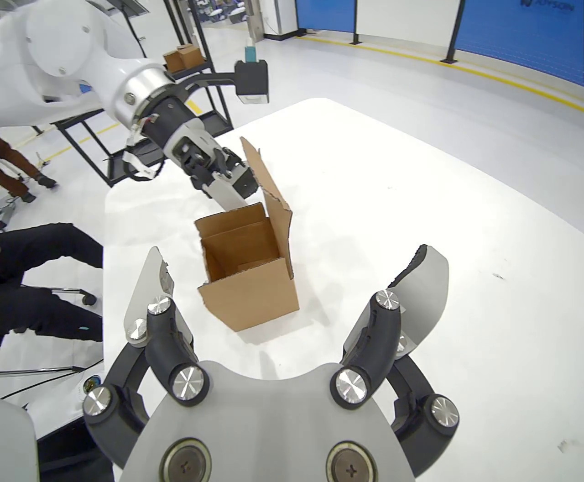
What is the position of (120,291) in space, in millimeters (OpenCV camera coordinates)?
(-226, 77, 319)

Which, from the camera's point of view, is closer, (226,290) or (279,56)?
(226,290)

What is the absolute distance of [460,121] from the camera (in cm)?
139.5

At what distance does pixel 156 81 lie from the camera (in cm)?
21.6

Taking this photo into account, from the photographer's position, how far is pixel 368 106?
1704 millimetres

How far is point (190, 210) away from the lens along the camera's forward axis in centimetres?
39.6

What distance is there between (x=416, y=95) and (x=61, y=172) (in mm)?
3397

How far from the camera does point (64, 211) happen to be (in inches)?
68.34

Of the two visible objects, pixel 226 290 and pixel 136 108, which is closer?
pixel 226 290

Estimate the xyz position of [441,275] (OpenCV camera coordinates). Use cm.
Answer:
(6.3, 1.4, 8.2)

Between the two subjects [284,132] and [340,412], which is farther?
[284,132]

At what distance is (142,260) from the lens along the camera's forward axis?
1.136 feet

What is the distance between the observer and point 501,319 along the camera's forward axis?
0.670ft

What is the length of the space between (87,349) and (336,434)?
134.7cm

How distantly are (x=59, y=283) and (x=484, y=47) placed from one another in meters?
3.581

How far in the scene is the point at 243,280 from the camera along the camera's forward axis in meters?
0.186

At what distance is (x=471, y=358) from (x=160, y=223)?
0.459 m
